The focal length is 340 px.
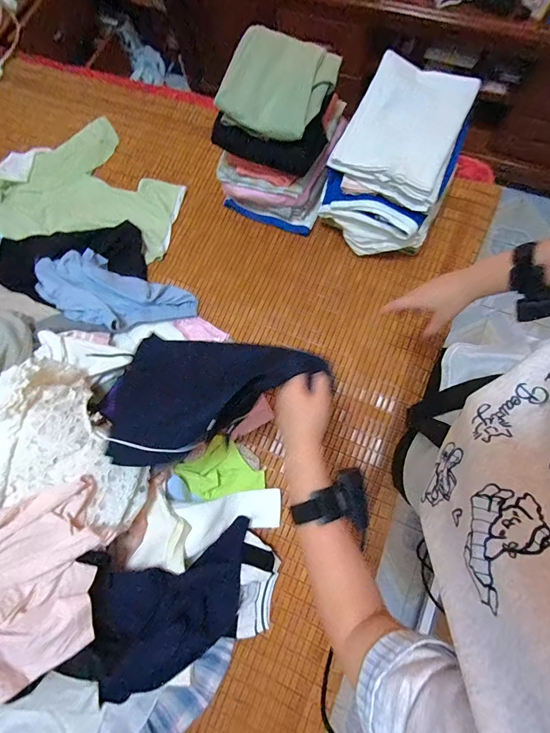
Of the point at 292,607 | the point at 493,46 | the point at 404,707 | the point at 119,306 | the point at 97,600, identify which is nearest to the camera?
the point at 404,707

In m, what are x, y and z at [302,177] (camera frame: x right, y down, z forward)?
(0.065, -0.443, 0.798)

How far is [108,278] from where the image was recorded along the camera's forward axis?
852 mm

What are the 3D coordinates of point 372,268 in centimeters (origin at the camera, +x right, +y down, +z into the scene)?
(25.7, -26.1, 90.1)

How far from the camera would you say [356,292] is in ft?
2.93

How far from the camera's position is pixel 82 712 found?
0.67m

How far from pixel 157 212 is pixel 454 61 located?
137.5cm

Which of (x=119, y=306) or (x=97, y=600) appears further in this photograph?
(x=119, y=306)

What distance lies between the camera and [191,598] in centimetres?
64.5

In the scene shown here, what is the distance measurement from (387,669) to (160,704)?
2.292 ft

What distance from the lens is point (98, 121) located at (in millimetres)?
1076

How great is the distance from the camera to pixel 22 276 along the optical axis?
2.822 feet

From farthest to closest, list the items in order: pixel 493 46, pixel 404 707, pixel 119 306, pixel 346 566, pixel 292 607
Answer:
pixel 493 46
pixel 119 306
pixel 292 607
pixel 346 566
pixel 404 707

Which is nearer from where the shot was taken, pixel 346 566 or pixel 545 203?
pixel 346 566

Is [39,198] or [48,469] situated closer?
[48,469]

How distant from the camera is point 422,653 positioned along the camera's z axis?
0.26 meters

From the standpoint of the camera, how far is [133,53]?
173.0cm

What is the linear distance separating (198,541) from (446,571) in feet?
1.75

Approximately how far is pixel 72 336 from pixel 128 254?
305 millimetres

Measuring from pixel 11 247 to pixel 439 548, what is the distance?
3.590ft

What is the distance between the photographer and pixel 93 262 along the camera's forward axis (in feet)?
2.91

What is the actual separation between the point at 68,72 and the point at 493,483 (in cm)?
164.5

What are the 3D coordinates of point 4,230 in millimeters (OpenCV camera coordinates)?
(-724, -365, 910)
